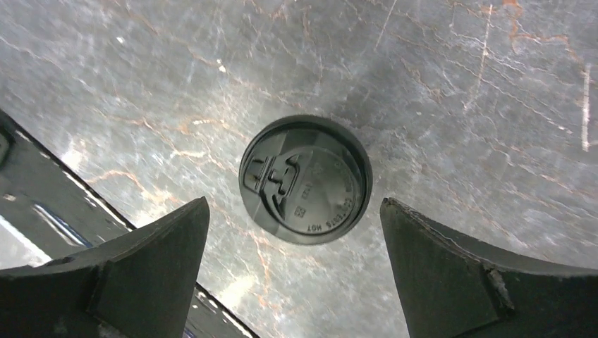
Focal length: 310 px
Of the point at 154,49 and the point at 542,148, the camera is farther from the point at 154,49.
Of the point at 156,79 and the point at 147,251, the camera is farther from the point at 156,79.
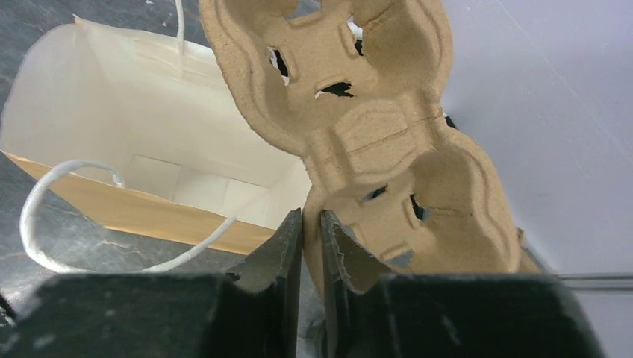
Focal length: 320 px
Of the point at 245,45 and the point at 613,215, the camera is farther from the point at 613,215.
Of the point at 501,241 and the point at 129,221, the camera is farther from the point at 129,221.
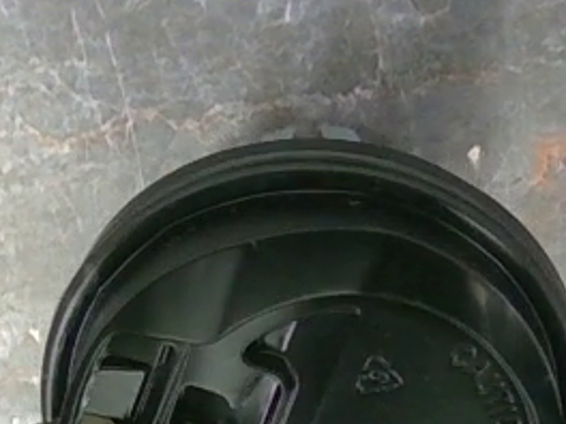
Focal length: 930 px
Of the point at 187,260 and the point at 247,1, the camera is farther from the point at 247,1.
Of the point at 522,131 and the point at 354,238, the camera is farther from the point at 522,131.
